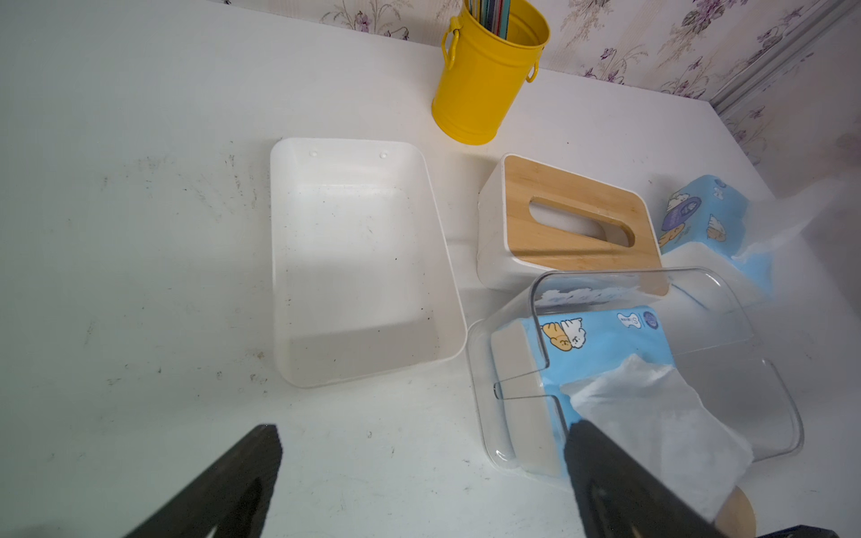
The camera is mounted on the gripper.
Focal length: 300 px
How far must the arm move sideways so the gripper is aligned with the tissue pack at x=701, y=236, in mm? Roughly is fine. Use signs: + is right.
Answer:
305
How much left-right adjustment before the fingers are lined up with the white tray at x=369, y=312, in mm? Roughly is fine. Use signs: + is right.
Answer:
-48
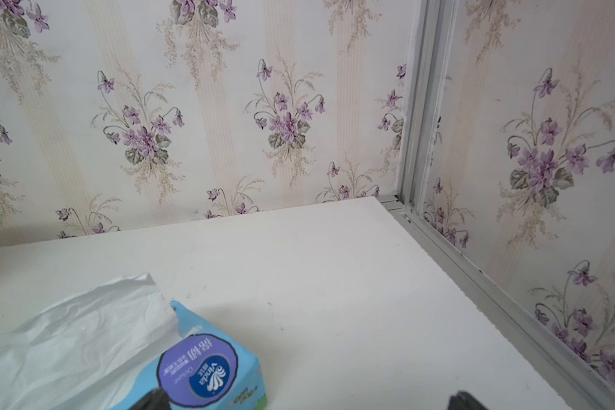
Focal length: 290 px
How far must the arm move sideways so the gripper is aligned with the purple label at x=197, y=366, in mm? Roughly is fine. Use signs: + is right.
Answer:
-65
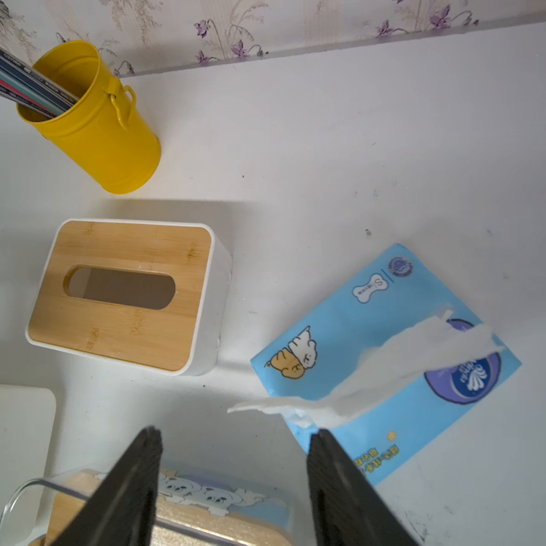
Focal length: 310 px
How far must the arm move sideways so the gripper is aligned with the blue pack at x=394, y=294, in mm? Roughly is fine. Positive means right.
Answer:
107
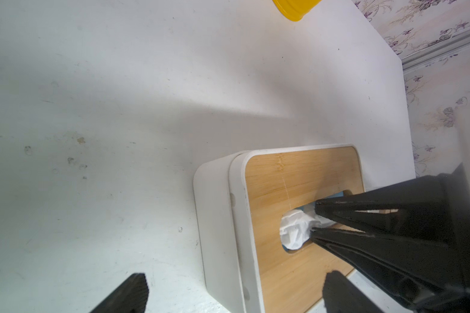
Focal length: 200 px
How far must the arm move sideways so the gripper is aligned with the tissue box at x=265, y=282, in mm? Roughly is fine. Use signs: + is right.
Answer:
19
